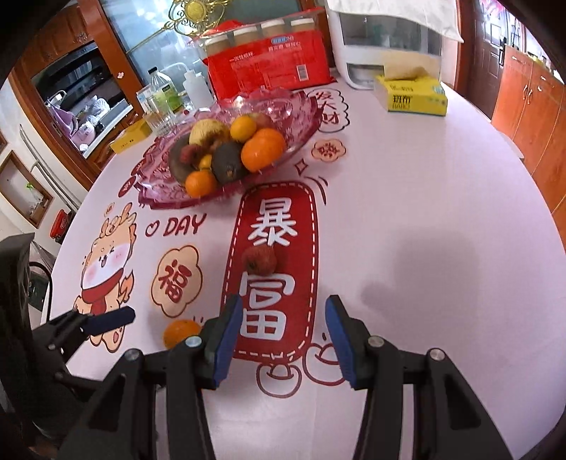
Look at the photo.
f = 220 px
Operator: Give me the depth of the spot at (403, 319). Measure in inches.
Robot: 6.3
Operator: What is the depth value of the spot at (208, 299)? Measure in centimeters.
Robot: 20.9
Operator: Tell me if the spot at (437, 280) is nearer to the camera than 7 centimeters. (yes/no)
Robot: no
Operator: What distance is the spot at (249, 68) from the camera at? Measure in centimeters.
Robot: 36.3
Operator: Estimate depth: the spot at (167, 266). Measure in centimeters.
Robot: 24.3
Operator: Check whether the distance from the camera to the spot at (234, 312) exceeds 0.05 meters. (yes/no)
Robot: yes
